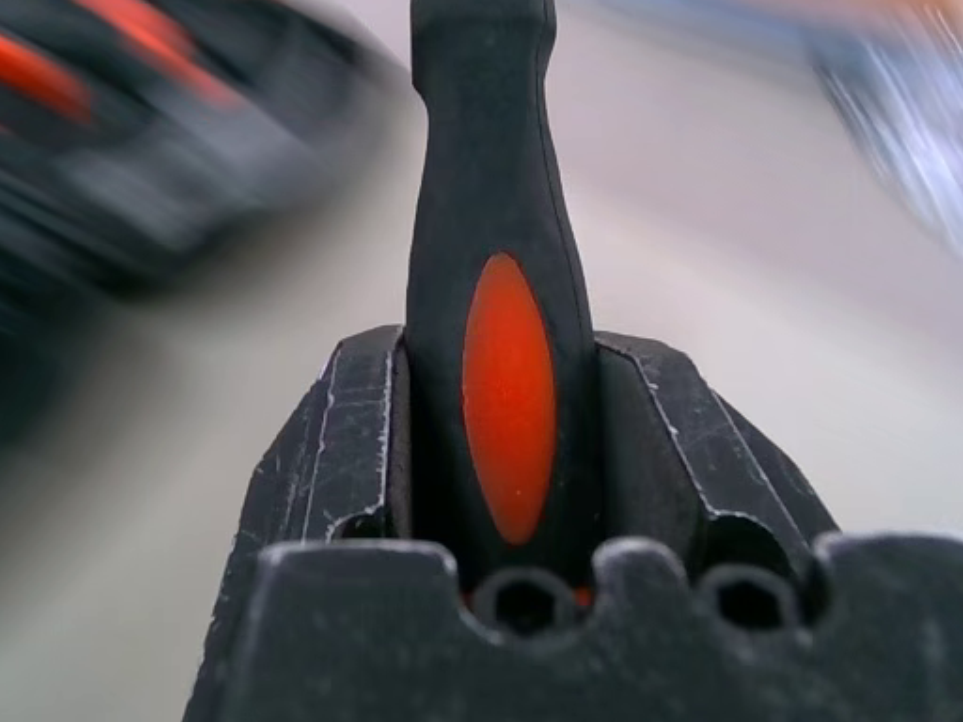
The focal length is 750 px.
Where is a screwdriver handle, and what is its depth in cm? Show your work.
Pixel: (499, 329)
Edge pixels: (409, 283), (580, 273)
Size in the image = √((580 - 409)² + (283 - 273)²) = 171 px
Physical size ≈ 2.2 cm
Depth = focal length · physical size / size in the image = 750 · 2.2 / 171 = 9.6 cm
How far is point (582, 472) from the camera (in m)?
0.084
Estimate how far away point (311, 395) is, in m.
0.078
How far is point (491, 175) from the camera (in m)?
0.096
